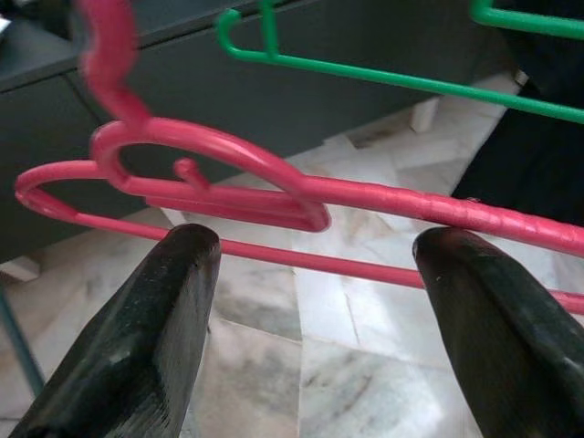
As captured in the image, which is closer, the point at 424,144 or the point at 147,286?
the point at 147,286

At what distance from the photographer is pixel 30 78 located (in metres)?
0.455

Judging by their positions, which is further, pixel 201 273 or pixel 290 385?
pixel 290 385

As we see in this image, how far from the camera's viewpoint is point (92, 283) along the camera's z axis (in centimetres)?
90.3

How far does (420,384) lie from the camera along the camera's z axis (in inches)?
29.23

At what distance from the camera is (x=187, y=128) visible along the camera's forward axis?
0.302 ft

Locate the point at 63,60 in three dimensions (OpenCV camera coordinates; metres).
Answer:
(-0.293, -0.197, 0.456)

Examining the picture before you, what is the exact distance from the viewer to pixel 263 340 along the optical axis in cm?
81.0

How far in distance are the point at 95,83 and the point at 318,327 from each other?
782 millimetres

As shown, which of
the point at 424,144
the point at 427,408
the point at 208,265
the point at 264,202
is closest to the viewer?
the point at 208,265

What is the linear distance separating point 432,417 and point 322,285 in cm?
34.2

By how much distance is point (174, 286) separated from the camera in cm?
6.7

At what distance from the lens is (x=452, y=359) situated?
0.081 metres

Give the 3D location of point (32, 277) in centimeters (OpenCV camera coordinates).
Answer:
(-66.7, 15.1, 91.5)

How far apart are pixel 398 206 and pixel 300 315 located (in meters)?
0.771

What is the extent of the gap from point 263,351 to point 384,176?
1.790 ft

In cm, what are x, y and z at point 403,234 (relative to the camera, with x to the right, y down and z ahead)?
(26.3, 4.0, 91.0)

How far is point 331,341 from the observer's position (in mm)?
798

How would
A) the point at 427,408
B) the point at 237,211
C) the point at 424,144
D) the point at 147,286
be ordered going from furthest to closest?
the point at 424,144, the point at 427,408, the point at 237,211, the point at 147,286

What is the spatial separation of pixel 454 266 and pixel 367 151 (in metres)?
1.002

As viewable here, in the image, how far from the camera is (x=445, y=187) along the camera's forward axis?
0.960 metres

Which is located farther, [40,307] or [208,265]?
[40,307]

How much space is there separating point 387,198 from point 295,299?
30.82 inches
